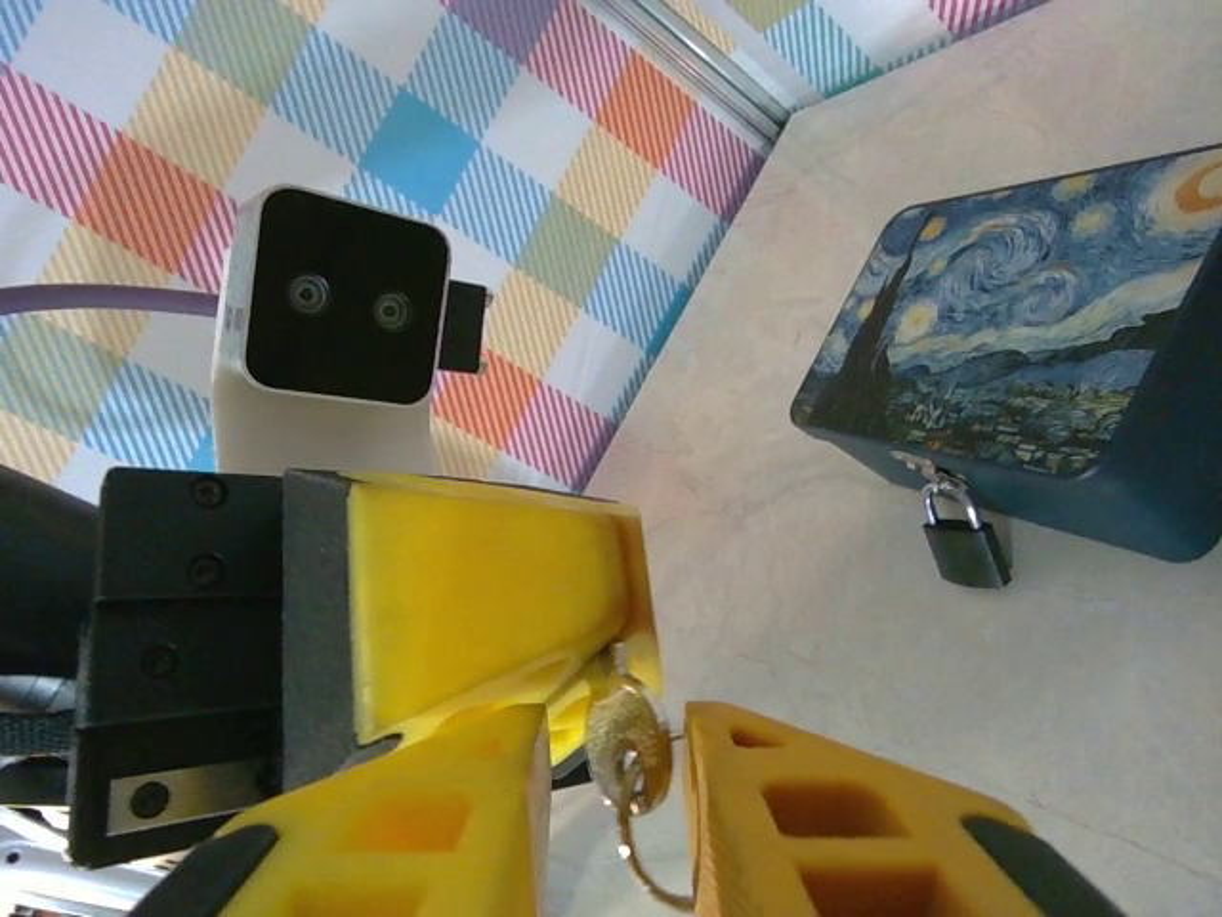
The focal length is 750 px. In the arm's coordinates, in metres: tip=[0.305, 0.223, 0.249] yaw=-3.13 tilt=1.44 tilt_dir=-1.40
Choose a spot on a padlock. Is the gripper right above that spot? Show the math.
Padlock: at (965, 545)
Spot straight below the gripper: below the image
Offset right in the image ≈ -0.018 m
Offset up in the image ≈ 0.180 m
Image right, in the arm's axes = (cos(yaw), sin(yaw)) = (cos(-3.13), sin(-3.13)) = (-1.000, -0.012)
Image up, in the arm's axes = (-sin(yaw), cos(yaw)) = (0.012, -1.000)
Move = offset right * image right + offset up * image up = -0.018 * (-1.000, -0.012) + 0.180 * (0.012, -1.000) = (0.020, -0.180) m
Goal = tip + move = (0.305, 0.223) + (0.020, -0.180) = (0.325, 0.043) m
Length of the move = sqrt(0.020^2 + (-0.180)^2) = 0.181 m
Lined up (within 0.02 m)? 0.181 >= 0.02, so no
